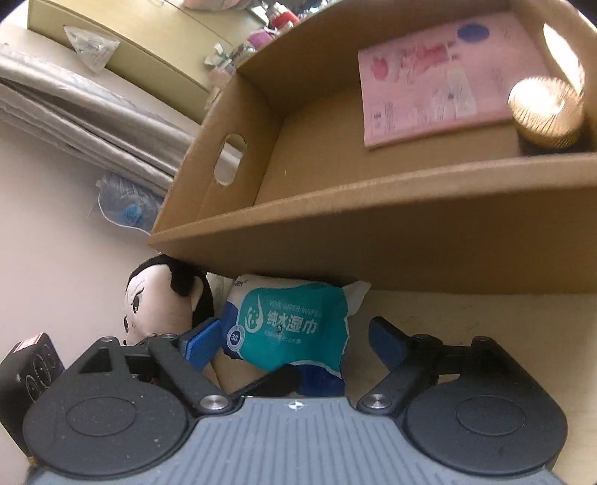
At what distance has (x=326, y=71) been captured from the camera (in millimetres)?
299

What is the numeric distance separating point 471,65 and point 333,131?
0.172 m

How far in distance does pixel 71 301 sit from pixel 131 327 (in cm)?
118.9

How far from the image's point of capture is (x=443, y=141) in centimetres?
19.5

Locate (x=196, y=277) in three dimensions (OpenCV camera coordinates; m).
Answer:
(-0.115, 0.022, 0.283)

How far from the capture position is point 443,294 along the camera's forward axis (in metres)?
0.164

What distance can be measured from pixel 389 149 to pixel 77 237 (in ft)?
4.627

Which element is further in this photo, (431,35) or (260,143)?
(260,143)

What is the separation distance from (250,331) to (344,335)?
6.6cm

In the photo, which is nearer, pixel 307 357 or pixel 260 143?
pixel 307 357

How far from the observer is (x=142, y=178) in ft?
3.392

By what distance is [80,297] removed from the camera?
102.6cm

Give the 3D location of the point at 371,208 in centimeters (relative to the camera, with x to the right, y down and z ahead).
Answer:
(2.2, -1.5, 8.6)

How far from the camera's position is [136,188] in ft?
3.448

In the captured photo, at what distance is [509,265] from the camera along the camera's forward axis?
0.097 meters

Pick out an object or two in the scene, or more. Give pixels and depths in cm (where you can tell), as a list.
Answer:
- dark small box (37, 366)
- plush doll (161, 302): 25.6 cm
- gold-lidded jar (545, 108)
- cardboard box (373, 239): 11.0 cm
- pink flat package (433, 82): 20.0 cm

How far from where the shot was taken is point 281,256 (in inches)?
6.62

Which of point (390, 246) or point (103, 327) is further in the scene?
point (103, 327)
